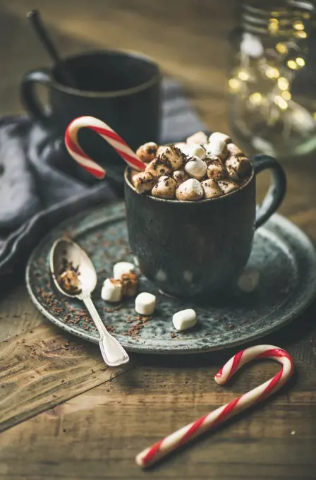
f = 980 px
Depth estimate for the mug handle at (273, 188), please. (Unit: centimetres) No need to be exact. 69 cm
The hot chocolate mug at (198, 231) width in centimetres? No need to be exact. 11 cm
between the candy cane at (228, 407) and the silver spoon at (84, 294) which is further from camera the silver spoon
